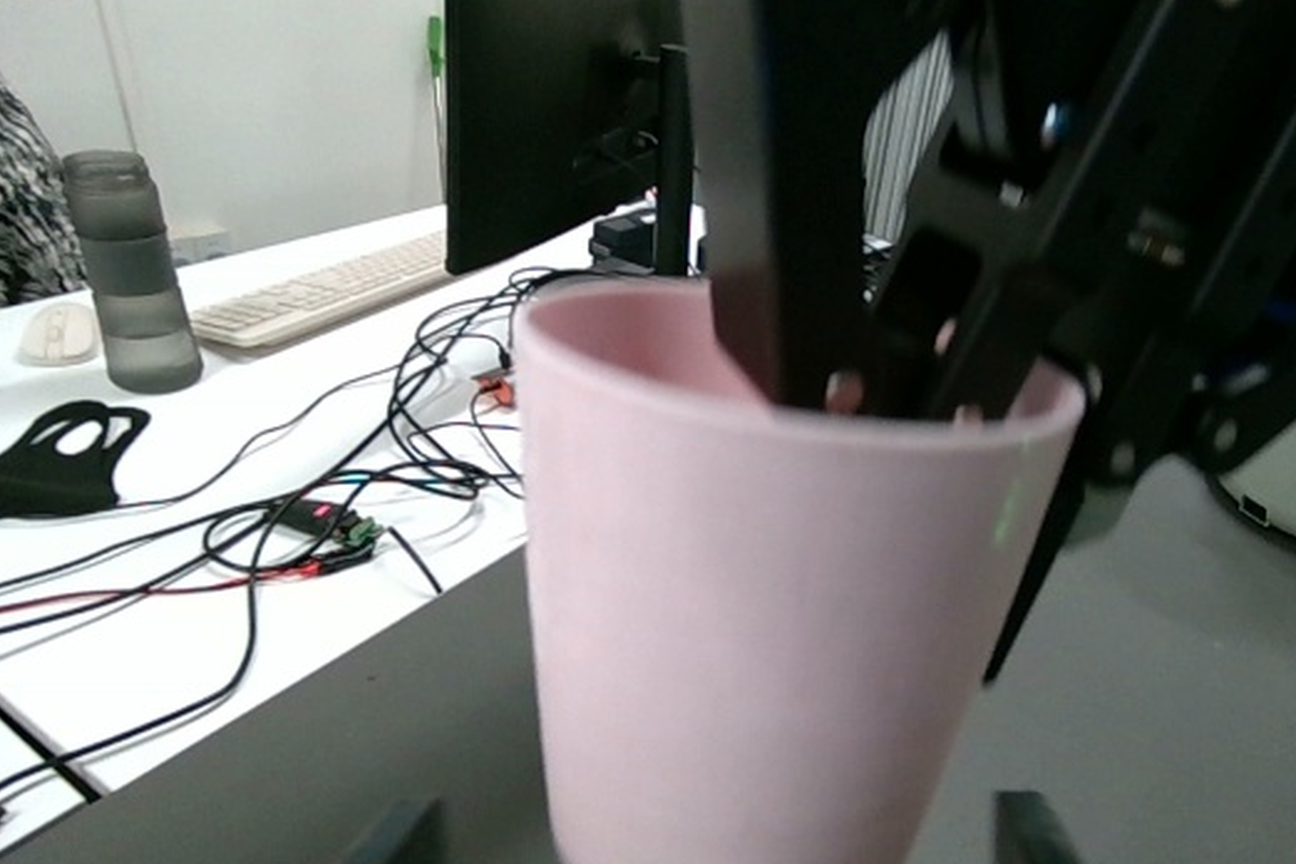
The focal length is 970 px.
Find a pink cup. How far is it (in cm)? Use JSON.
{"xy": [773, 589], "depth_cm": 12.8}
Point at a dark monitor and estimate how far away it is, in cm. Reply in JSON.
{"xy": [564, 31], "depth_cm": 88.6}
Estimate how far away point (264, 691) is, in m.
0.637
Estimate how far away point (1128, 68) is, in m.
0.132
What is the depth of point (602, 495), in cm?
12.9
